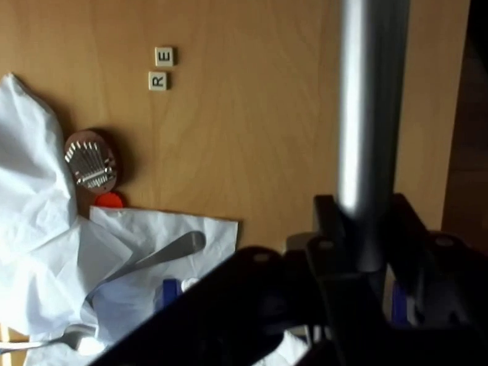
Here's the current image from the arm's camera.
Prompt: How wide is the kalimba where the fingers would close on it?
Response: Roughly 4.9 cm

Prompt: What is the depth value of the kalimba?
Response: Roughly 47.7 cm

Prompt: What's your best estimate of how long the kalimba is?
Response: Roughly 6.9 cm

